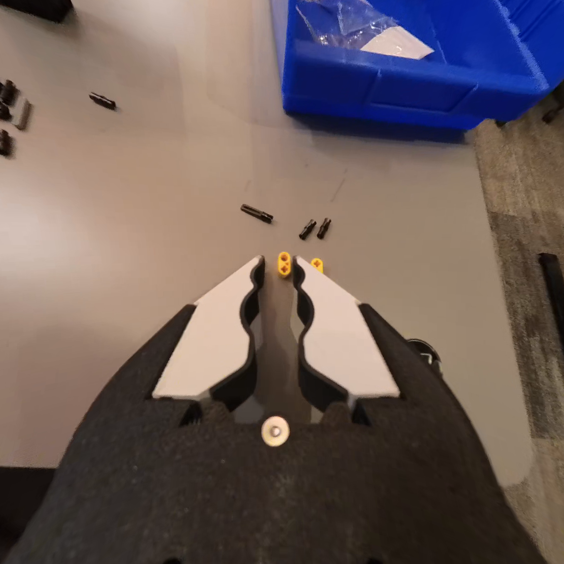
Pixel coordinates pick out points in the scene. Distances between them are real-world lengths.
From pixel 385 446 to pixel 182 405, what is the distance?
0.160 ft

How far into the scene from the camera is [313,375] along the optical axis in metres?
0.07

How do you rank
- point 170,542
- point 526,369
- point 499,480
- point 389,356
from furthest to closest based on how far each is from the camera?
point 526,369 > point 499,480 > point 389,356 > point 170,542

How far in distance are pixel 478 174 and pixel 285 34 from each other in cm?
19.7

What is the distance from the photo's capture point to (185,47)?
200 mm

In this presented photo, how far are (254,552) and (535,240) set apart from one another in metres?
1.73

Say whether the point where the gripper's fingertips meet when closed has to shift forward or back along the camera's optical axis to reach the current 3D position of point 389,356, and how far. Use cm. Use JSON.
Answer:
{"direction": "back", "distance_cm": 7.8}

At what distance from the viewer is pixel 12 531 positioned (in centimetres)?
10.5

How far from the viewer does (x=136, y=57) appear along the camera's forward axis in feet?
0.62

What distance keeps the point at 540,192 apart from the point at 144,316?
1.95 m

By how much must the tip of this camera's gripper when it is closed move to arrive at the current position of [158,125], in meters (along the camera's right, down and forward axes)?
(-0.091, -0.101, 0.022)

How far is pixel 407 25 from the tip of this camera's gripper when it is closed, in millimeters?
321

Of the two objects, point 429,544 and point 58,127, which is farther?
point 58,127

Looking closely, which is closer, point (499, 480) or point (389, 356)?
point (389, 356)

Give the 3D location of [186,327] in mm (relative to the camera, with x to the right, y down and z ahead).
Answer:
(-34, 16, 84)

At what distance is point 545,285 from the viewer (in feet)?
3.65

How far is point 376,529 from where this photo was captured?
1.56 inches

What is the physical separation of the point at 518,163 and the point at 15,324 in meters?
2.01

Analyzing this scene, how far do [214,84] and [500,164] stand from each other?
1737mm

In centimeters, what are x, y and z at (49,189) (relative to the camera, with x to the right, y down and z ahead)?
(-14.5, -5.8, 14.7)

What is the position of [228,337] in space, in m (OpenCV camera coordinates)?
(-0.018, 0.019, 0.080)

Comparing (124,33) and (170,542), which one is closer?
(170,542)

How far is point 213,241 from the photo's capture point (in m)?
0.16

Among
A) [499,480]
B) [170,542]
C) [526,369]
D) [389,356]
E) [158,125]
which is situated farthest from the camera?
[526,369]

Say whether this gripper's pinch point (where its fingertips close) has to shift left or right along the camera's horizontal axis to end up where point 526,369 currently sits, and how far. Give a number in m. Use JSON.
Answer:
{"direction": "right", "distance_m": 1.000}

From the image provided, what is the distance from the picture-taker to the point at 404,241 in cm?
18.2

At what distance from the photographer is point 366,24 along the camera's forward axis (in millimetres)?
232
